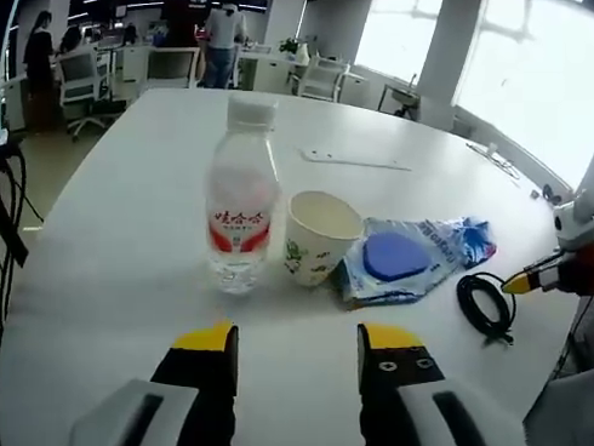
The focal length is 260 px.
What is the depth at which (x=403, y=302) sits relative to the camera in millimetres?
268

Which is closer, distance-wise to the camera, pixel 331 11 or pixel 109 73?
pixel 109 73

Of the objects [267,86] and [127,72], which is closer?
[267,86]

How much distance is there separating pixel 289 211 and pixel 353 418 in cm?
18.9

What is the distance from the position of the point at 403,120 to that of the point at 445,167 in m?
0.545

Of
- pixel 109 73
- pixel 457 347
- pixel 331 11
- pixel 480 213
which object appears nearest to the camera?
pixel 457 347

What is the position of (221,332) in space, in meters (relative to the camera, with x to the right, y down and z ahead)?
(-0.032, 0.047, 0.098)

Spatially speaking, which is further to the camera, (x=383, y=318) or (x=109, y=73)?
(x=109, y=73)

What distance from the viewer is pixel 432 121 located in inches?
55.90

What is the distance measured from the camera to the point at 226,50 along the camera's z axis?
213.5cm

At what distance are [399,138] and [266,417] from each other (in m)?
0.895

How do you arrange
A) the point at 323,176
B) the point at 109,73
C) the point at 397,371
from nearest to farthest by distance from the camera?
1. the point at 397,371
2. the point at 323,176
3. the point at 109,73

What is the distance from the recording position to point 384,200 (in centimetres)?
44.3

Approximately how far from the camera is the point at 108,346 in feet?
0.513

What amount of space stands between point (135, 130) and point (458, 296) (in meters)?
0.687

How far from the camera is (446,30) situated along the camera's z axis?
2.033m

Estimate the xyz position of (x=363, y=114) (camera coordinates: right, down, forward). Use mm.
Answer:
(279, -456, 987)

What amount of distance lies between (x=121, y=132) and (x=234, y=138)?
0.492 meters

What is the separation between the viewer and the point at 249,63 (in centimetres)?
270.5

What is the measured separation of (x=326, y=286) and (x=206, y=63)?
276.3 cm

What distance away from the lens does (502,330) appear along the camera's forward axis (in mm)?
235

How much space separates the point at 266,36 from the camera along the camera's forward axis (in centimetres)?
455.5

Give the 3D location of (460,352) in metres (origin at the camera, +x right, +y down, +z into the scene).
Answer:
(0.185, 0.149, 0.221)
